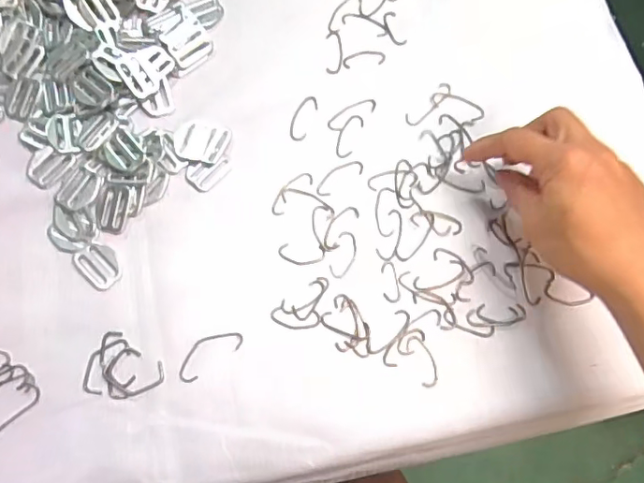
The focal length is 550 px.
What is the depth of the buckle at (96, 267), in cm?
36.5
